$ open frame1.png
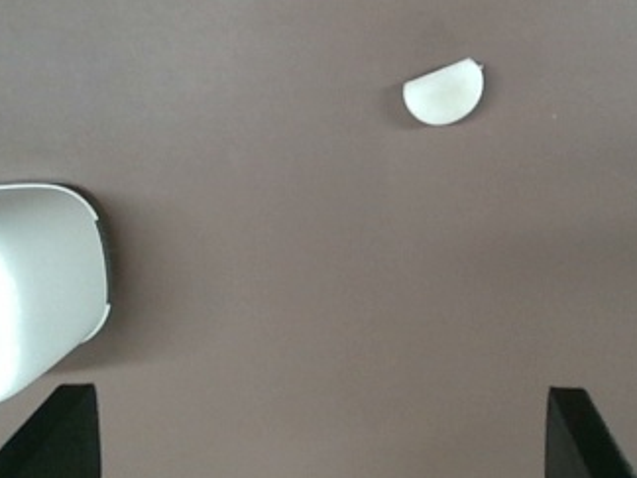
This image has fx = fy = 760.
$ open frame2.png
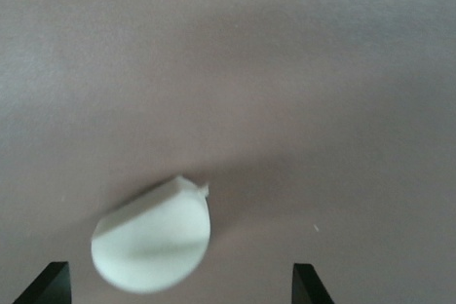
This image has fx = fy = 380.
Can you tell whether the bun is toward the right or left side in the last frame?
left
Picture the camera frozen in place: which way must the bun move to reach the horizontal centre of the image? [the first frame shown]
left
